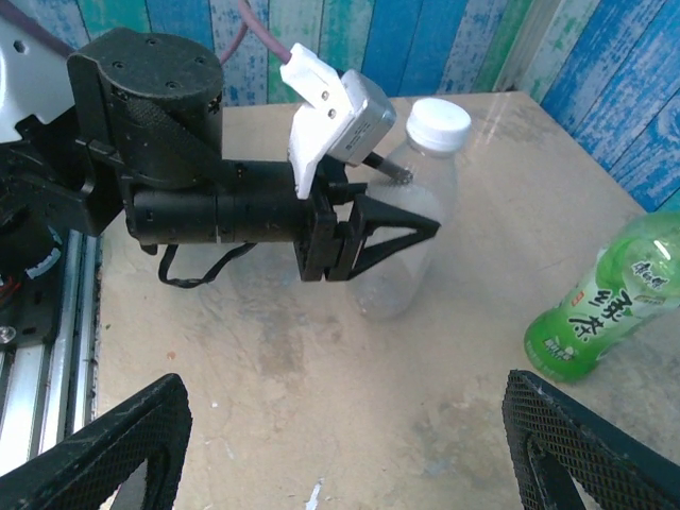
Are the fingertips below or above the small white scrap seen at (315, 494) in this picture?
The fingertips appear above the small white scrap seen at (315, 494) in the picture.
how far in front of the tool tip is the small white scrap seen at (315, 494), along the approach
About 5 inches.
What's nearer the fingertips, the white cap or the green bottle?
The white cap.
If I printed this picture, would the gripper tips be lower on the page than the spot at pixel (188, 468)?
No.
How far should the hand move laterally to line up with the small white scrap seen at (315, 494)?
Left 1 inch.
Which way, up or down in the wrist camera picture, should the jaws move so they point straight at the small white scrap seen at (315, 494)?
Down.
